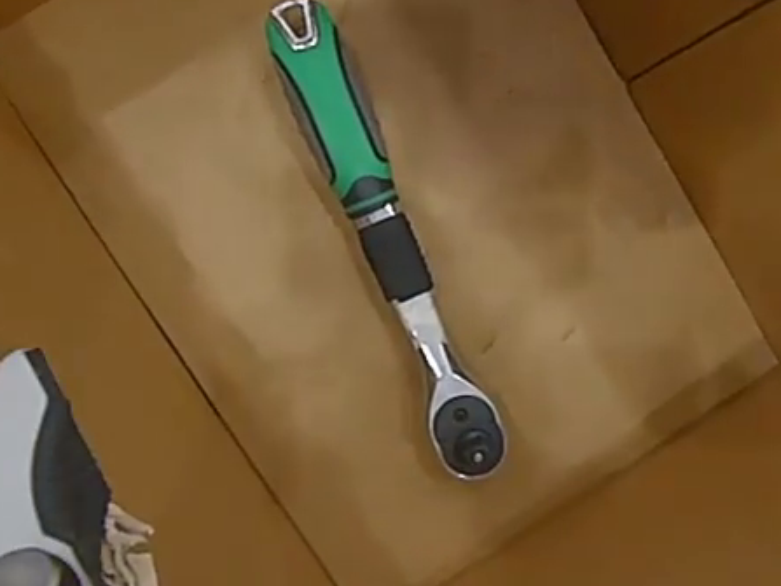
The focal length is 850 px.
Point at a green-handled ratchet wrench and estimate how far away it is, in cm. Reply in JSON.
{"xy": [329, 100], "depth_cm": 32.9}
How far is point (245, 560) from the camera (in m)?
0.292
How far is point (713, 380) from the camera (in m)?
0.380
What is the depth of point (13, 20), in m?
0.331
